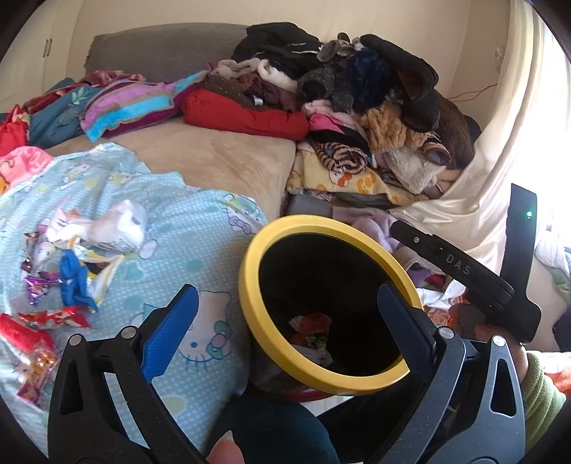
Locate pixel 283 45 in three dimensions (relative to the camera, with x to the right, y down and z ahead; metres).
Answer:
(-0.010, -0.895, 0.804)

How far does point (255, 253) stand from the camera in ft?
0.83

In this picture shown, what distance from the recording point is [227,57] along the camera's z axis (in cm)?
108.8

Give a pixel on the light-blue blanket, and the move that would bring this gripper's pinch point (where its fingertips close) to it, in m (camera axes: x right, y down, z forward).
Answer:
[161,200], offset (-0.202, -0.079, 0.186)

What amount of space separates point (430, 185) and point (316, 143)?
1.718 feet

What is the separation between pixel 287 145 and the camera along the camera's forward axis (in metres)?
0.83

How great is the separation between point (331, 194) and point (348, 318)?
24.15 inches

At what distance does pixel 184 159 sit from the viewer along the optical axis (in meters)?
0.49

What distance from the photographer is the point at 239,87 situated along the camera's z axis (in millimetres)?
758

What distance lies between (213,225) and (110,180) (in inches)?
9.21

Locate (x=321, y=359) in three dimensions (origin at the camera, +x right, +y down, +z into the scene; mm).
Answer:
(71, 261, 374)

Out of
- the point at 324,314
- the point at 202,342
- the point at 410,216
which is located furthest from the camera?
the point at 410,216

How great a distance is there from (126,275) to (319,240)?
0.29 metres

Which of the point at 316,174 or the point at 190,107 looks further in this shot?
the point at 316,174

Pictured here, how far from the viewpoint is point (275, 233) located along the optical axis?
29.8 centimetres

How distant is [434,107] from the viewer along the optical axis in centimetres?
61.9

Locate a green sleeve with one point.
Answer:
(535,378)

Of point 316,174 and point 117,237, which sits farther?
point 316,174

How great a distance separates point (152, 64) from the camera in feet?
3.43
